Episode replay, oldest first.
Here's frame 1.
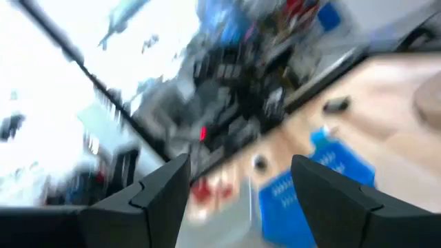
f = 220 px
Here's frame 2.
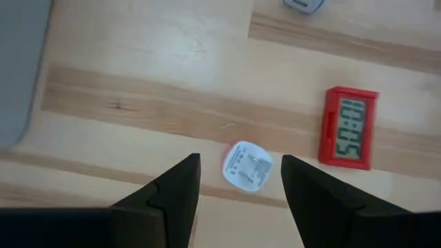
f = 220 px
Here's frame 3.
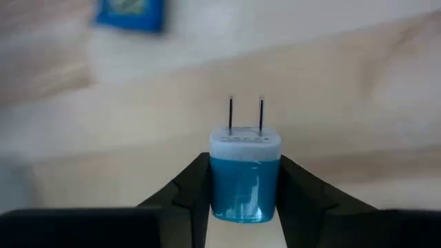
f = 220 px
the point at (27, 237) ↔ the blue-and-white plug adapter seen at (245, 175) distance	0.062 m
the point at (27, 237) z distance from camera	0.036 m
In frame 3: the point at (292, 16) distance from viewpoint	0.121 m
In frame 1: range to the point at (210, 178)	0.775 m
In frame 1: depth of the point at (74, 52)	0.728 m
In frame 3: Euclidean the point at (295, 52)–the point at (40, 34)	0.164 m
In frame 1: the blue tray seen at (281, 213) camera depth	0.342 m
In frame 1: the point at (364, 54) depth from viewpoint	0.682 m
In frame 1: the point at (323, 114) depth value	0.587 m
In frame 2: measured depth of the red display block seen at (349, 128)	0.174 m
